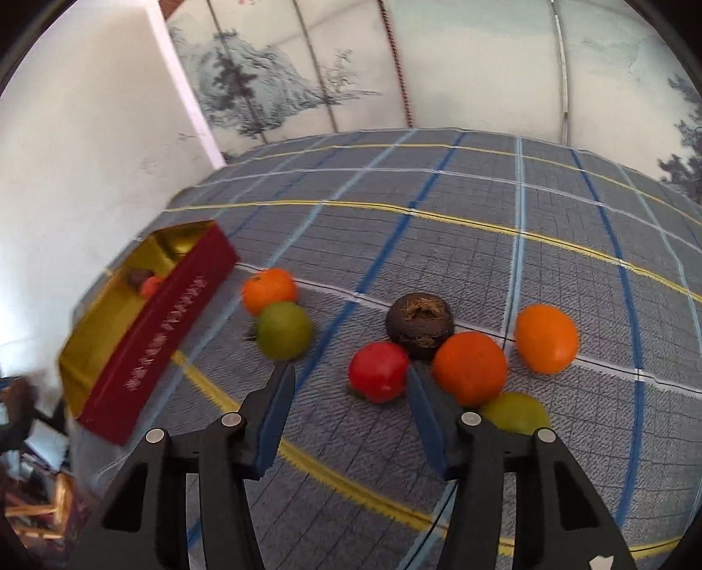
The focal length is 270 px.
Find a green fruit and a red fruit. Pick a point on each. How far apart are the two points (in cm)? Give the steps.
Green fruit: at (284, 335), depth ≈ 14.7 cm
Red fruit: at (378, 367), depth ≈ 12.1 cm
Offset in the image plane ≈ 5.1 cm
Depth offset = 14.7 - 12.1 = 2.6 cm
Distance = √(offset in the image plane² + depth offset²) = √(5.1² + 2.6²) = 5.7 cm
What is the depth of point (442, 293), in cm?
17.2
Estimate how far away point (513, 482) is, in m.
0.086
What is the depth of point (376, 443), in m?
0.119
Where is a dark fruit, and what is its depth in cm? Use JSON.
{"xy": [420, 319], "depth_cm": 13.5}
